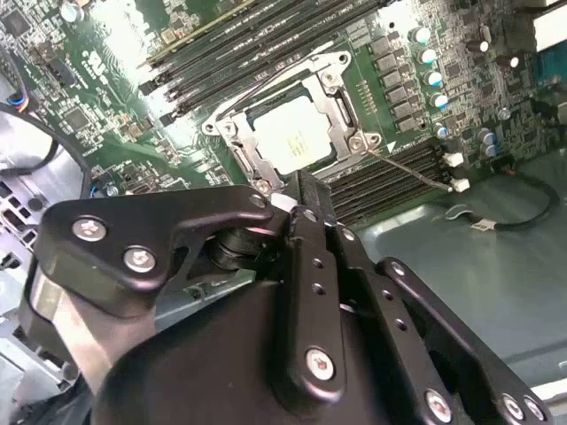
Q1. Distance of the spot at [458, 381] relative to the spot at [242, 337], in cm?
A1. My estimate is 6.1 cm.

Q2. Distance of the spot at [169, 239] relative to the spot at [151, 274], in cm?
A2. My estimate is 1.2 cm.

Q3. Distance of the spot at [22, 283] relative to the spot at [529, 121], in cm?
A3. My estimate is 32.8 cm.

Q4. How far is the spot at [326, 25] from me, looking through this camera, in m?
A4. That's 0.203 m.

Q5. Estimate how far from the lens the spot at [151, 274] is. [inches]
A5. It's roughly 2.7 in from the lens.

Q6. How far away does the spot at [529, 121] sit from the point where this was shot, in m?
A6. I'd say 0.233 m.

